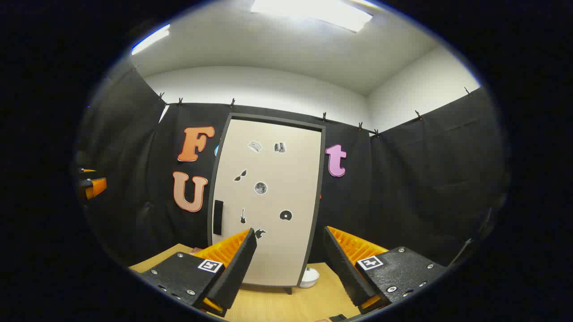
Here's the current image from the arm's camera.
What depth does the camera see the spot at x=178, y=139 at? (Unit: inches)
36.4 in
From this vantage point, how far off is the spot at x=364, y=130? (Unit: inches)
45.7 in
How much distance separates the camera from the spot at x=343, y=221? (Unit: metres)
0.936 m
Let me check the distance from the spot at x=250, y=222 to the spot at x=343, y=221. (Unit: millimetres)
791 mm
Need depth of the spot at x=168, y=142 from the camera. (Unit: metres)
0.897 m
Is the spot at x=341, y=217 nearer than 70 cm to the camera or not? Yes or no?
no
